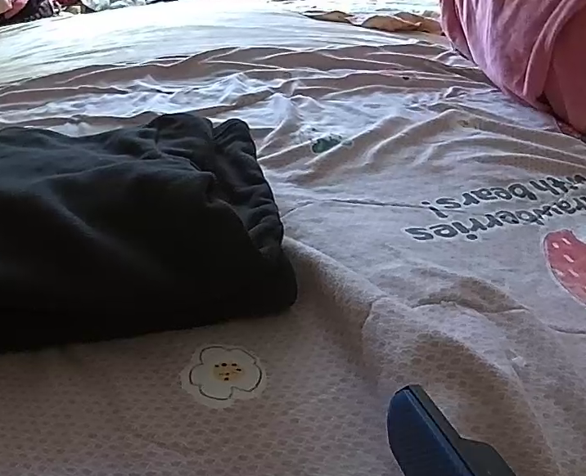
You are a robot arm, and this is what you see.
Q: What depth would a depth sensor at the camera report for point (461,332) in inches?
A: 7.9
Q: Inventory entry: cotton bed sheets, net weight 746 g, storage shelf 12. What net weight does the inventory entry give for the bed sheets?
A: 746 g
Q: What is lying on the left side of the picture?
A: It is a dark, folded piece of clothing.
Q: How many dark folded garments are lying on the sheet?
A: There is one dark folded garment on the sheet.
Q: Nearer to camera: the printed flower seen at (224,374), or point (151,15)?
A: printed flower seen at (224,374)
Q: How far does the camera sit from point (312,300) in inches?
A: 9.3
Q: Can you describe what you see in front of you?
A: You are looking across a wrinkled, pale sheet with printed designs and upside-down lettering on it. A dark folded garment rests on the left, and pink fabric is bunched up at the upper right. Part of a dark blue object shows at the bottom edge.
